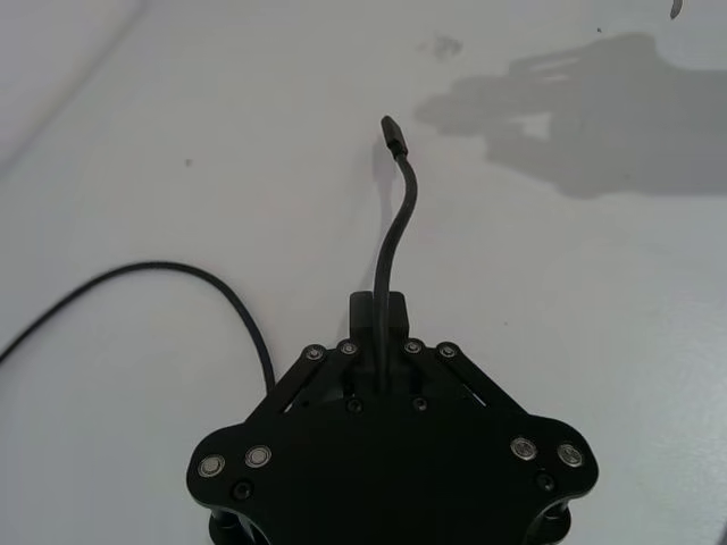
From the lens, the plug at (392, 135) is about 247 millimeters away.
From the lens, pixel (535, 386) is about 196 millimeters away.
From the lens, pixel (720, 353) is about 193 millimeters away.
From the lens, pixel (183, 278) is about 245 millimeters away.
From the lens, pixel (391, 58) is about 298 millimeters away.
